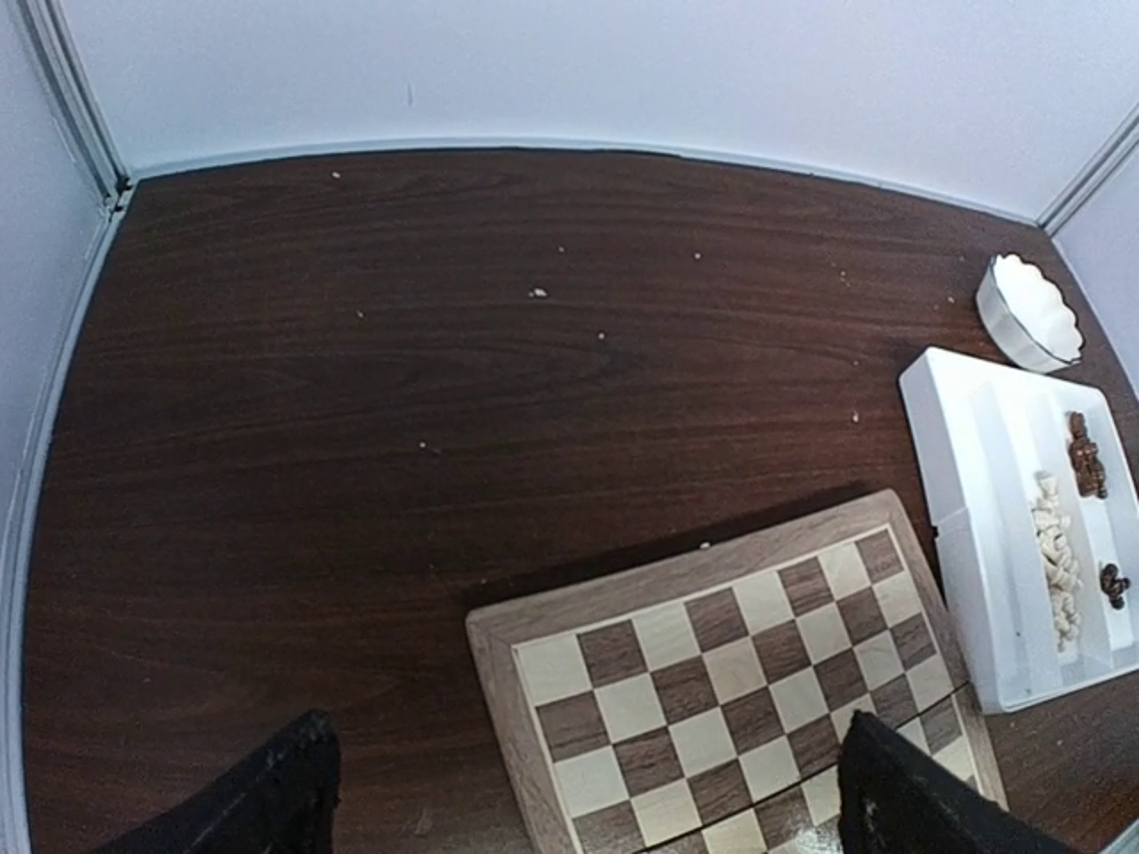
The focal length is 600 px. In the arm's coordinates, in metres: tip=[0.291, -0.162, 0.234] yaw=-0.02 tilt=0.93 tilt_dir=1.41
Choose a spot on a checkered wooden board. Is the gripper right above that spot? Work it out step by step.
Checkered wooden board: at (682, 712)
Where the gripper would land: (516, 742)
Offset right in the picture: about 0.085 m
Offset up in the picture: about 0.016 m
Picture right, in the arm's axes = (cos(yaw), sin(yaw)) = (cos(-0.02), sin(-0.02)) = (1.000, -0.020)
Picture up, in the arm's axes = (-sin(yaw), cos(yaw)) = (0.020, 1.000)
Move = offset right * picture right + offset up * picture up = 0.085 * (1.000, -0.020) + 0.016 * (0.020, 1.000) = (0.085, 0.014) m
New position = tip + move = (0.291, -0.162) + (0.085, 0.014) = (0.376, -0.148) m
Length of the move = sqrt(0.085^2 + 0.014^2) = 0.086 m
Lined up (within 0.02 m)? 0.086 >= 0.02, so no
